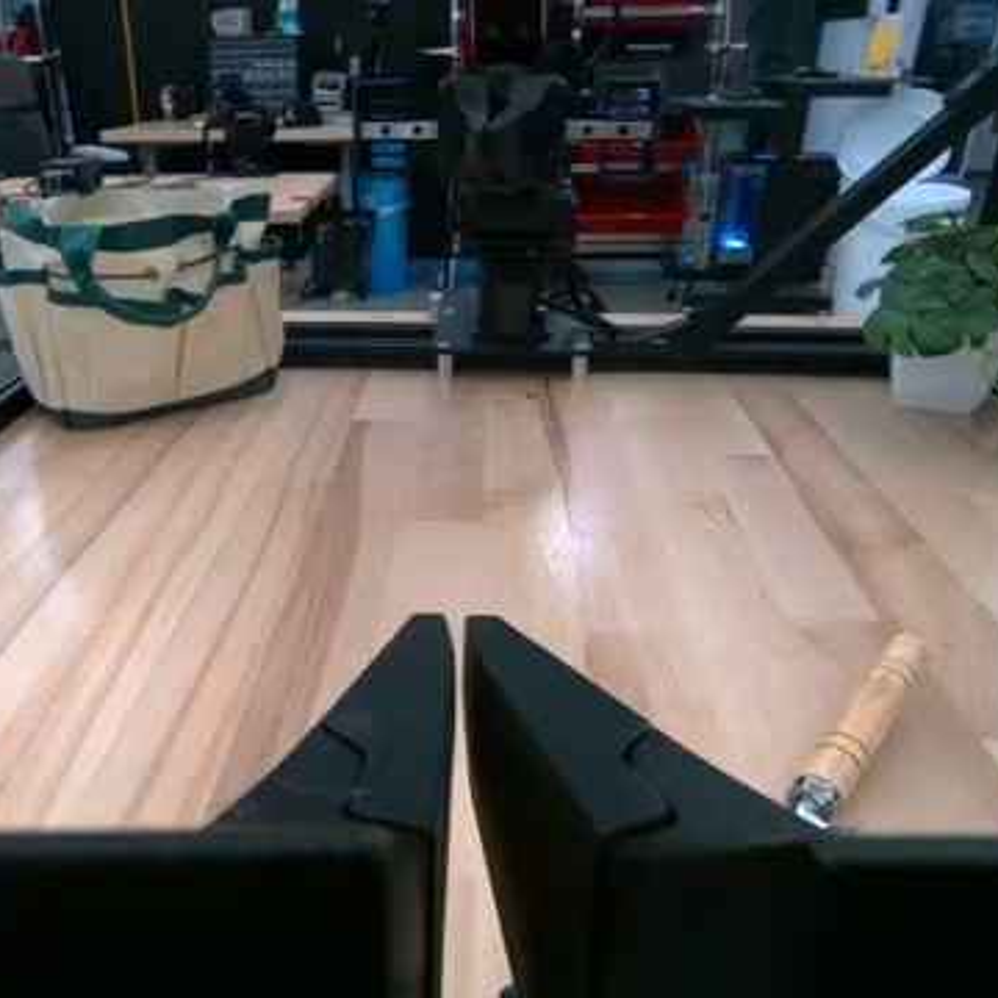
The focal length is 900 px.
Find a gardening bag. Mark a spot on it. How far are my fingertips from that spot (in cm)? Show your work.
Where the fingertips would meet: at (462, 664), depth ≈ 11.0 cm
Gardening bag: at (139, 281), depth ≈ 58.2 cm
Ahead = object depth − fingertip depth = 58.2 − 11.0 = 47.2 cm
Right of the fingertips ≈ -16.5 cm
Down from the fingertips ≈ -16.6 cm
Total distance = √(ahead² + right² + down²) = √(47.2² + (-16.5)² + (-16.6)²) = 52.7 cm
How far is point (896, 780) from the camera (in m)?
0.316
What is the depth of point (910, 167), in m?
0.643
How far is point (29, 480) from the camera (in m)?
0.561
